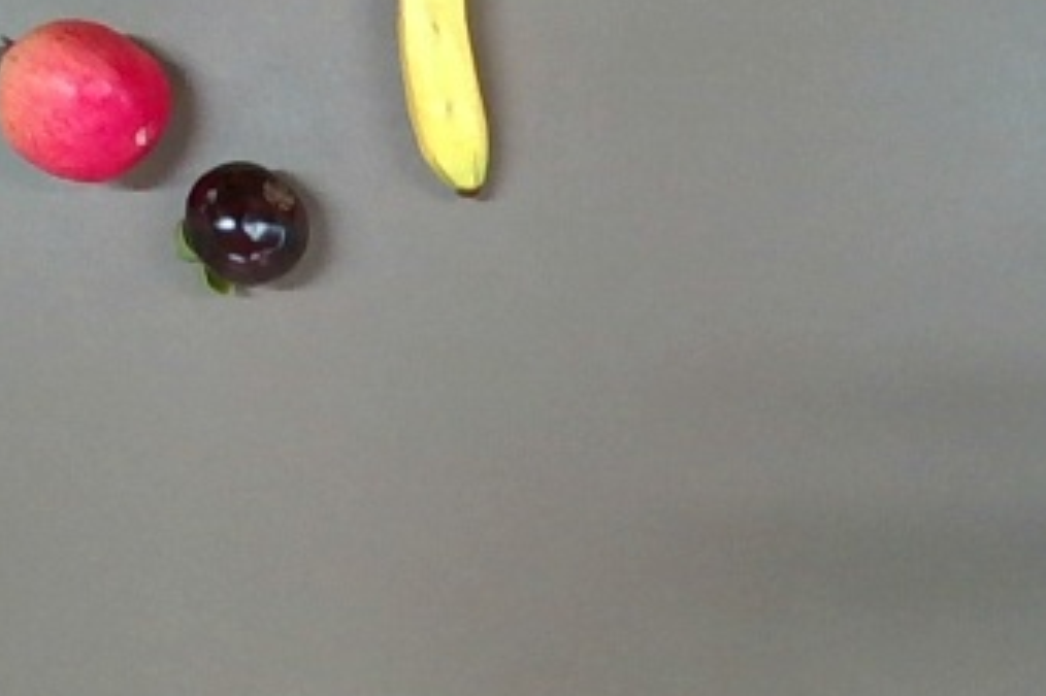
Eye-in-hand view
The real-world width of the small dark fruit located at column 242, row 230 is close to 0.06 metres.
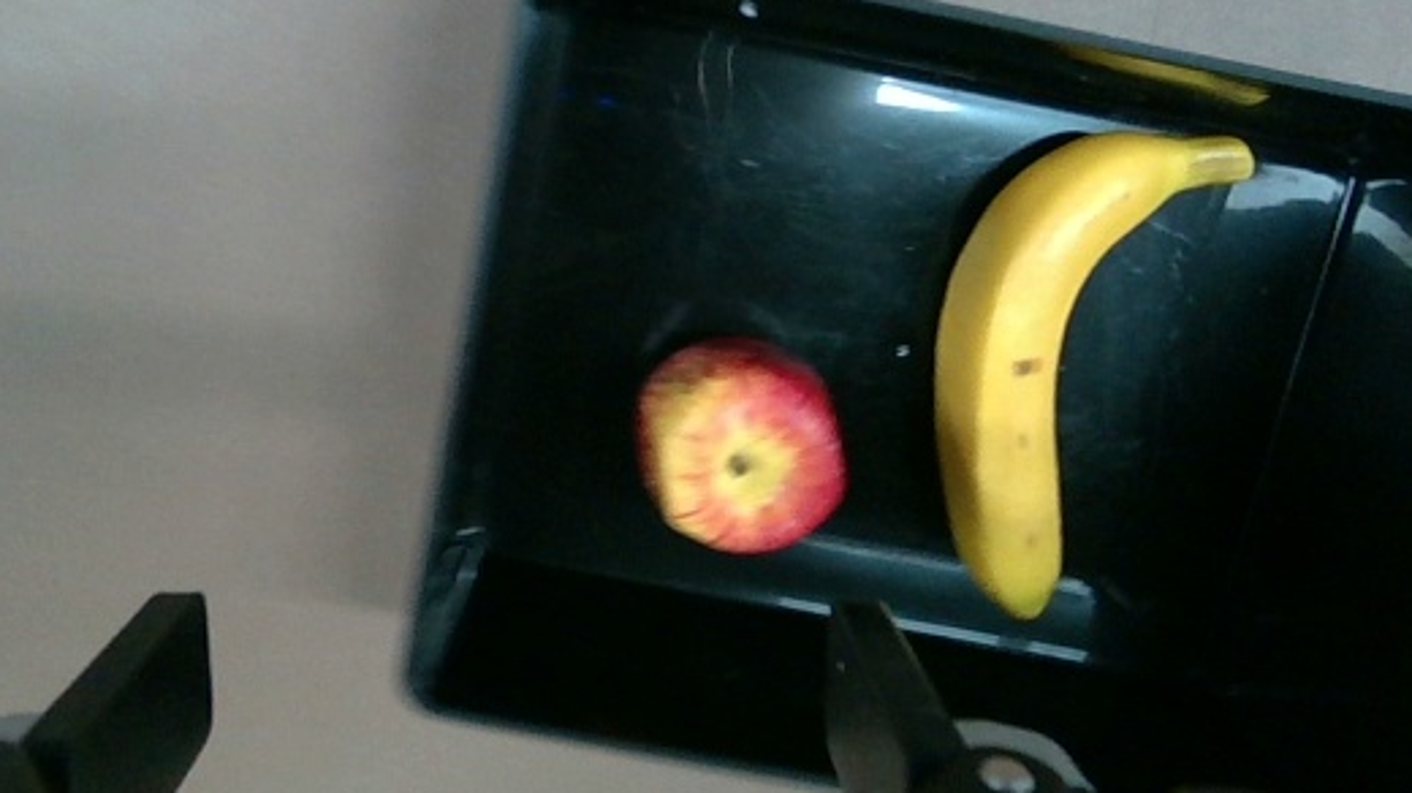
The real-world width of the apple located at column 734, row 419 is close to 0.07 metres.
